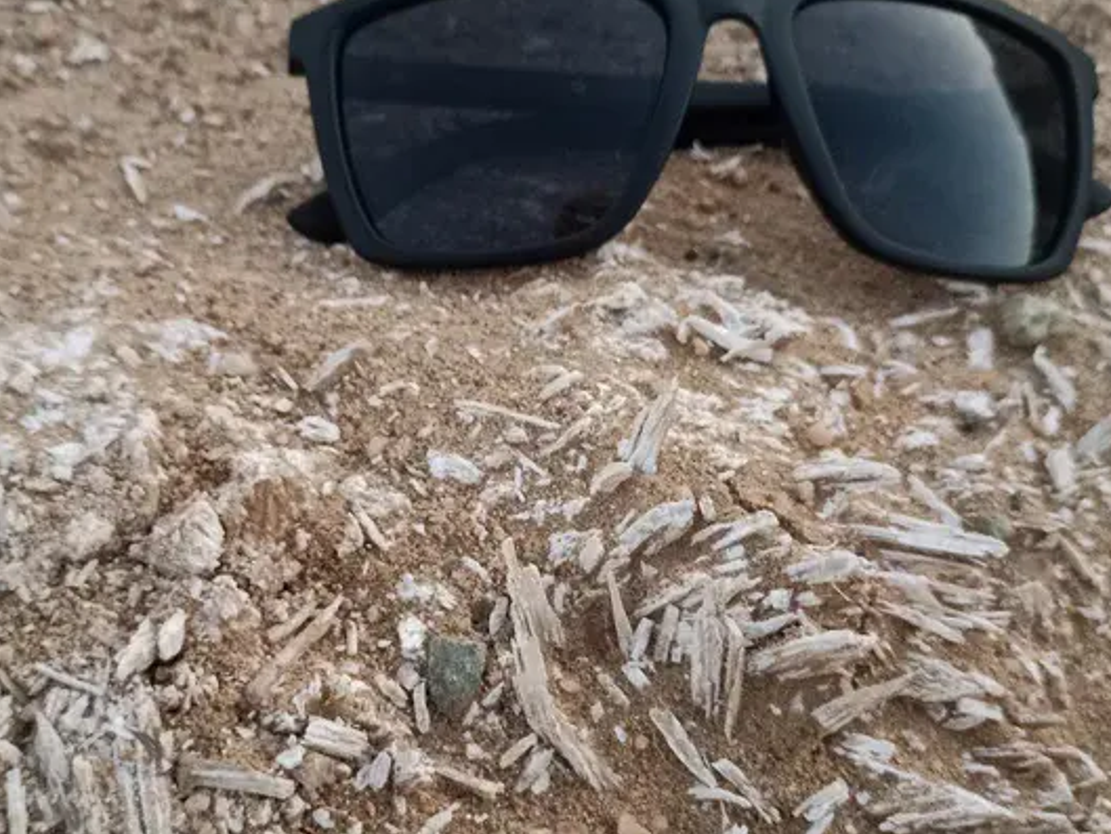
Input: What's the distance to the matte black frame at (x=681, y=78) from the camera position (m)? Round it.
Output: 0.36 metres.
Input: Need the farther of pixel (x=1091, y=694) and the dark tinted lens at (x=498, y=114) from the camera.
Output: The dark tinted lens at (x=498, y=114).
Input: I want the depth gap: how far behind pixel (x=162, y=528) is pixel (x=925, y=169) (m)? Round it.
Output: 0.08 metres.
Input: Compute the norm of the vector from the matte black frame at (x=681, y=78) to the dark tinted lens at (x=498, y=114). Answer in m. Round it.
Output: 0.03 metres.
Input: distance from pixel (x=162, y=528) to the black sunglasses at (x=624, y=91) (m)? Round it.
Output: 0.13 metres.
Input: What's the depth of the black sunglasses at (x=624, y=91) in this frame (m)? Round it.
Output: 0.36 metres.
